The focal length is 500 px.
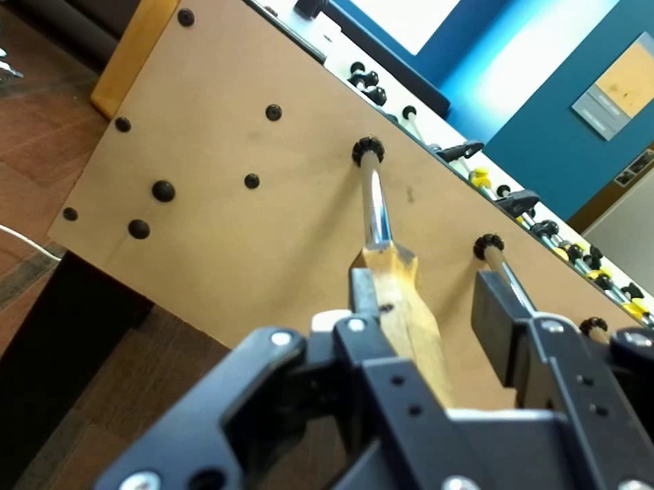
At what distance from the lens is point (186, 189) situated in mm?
473

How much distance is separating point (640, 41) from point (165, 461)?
2.380m

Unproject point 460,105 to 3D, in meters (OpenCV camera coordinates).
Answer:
(0.782, -0.819, 2.915)

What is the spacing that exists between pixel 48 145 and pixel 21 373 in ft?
4.367

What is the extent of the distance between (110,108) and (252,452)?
7.480ft

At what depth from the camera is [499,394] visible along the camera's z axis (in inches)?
22.38

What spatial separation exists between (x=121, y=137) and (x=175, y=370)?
3.229ft

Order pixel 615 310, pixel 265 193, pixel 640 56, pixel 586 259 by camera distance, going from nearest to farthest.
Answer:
pixel 265 193, pixel 615 310, pixel 586 259, pixel 640 56

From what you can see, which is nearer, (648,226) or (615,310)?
(615,310)

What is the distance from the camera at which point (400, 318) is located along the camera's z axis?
6.73 inches

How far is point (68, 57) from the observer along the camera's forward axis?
231.2cm

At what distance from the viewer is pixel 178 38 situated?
41.4cm

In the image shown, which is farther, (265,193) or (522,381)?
(265,193)

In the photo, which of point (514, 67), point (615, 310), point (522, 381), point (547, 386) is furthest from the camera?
point (514, 67)

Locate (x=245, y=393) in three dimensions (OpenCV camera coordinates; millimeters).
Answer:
(-16, 29, 99)

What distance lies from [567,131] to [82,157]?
1.941m

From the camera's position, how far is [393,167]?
1.491 feet

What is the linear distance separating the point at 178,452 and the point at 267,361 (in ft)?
0.095

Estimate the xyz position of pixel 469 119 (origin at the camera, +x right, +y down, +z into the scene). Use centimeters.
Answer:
(74.4, -65.6, 260.2)

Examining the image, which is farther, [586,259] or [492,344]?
[586,259]

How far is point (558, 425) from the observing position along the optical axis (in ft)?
0.302

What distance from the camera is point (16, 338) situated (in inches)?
23.91

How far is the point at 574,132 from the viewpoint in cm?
213.4
